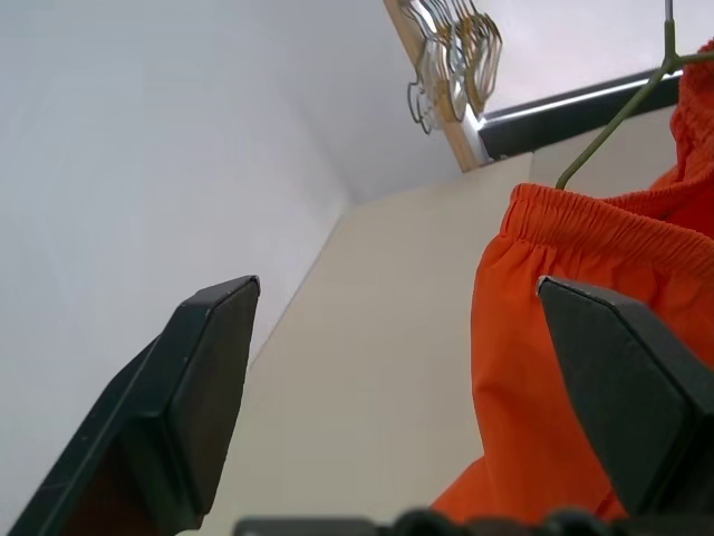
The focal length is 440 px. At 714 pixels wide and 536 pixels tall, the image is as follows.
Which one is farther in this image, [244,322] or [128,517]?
[244,322]

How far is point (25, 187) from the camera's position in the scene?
0.48 meters

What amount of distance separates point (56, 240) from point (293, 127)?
0.50m

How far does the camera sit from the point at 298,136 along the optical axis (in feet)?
2.88

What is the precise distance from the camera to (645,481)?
0.07 meters

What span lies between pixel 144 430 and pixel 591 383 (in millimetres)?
78

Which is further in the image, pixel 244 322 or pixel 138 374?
pixel 244 322

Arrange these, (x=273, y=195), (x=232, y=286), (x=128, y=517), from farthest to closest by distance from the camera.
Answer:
(x=273, y=195), (x=232, y=286), (x=128, y=517)

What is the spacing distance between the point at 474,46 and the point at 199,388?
2.463 feet

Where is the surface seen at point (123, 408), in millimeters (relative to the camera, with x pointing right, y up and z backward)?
(-33, -20, -61)

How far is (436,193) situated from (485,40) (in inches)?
10.49

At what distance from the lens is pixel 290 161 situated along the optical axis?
84.4 cm

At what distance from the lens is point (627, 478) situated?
0.07 m

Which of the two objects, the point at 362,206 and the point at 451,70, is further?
the point at 362,206

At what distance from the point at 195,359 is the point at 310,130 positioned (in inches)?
35.47

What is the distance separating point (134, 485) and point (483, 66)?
74.5cm

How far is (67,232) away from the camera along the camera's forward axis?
19.73 inches

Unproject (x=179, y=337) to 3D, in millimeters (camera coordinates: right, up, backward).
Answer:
(-29, -11, -71)

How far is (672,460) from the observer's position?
0.212 feet

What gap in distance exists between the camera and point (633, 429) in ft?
0.24

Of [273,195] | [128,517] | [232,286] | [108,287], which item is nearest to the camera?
[128,517]

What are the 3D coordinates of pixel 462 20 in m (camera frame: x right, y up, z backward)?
(0.166, 0.391, -0.682)

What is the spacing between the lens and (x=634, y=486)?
0.237ft
